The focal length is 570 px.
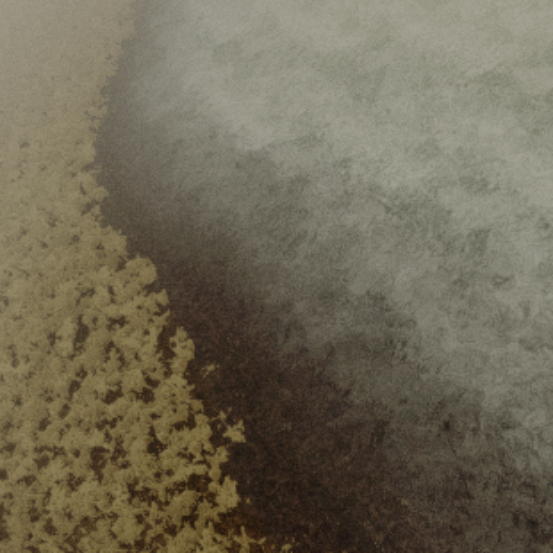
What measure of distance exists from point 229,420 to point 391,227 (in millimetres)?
5991

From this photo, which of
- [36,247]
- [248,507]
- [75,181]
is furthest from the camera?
[75,181]

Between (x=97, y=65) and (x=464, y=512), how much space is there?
2074 centimetres

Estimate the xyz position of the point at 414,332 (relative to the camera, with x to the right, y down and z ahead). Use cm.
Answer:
(283, 103, 1290)

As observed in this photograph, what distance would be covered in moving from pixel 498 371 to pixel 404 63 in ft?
34.8

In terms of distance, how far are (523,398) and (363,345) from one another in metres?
3.07

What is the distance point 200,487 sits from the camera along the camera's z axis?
12171 millimetres

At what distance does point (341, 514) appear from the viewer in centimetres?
1133

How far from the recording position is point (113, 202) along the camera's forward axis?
700 inches

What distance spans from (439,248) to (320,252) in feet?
9.16

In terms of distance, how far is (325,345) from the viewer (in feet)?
43.4

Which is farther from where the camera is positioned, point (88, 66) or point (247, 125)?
point (88, 66)

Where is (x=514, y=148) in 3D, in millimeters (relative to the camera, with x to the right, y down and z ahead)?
(6049, -3402, 15070)

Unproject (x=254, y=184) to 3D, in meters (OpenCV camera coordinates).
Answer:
(-0.69, -2.79, 16.64)

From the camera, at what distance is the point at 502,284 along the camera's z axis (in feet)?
42.8

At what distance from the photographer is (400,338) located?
12.9 meters

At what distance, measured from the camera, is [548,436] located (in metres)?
11.3

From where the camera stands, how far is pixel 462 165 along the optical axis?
15176mm

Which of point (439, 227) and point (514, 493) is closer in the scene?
point (514, 493)

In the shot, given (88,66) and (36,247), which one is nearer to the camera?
(36,247)

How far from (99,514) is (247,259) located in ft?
21.5

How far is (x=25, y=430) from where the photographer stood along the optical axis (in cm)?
1357

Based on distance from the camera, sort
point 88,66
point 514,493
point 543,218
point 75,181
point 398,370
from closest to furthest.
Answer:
point 514,493 → point 398,370 → point 543,218 → point 75,181 → point 88,66
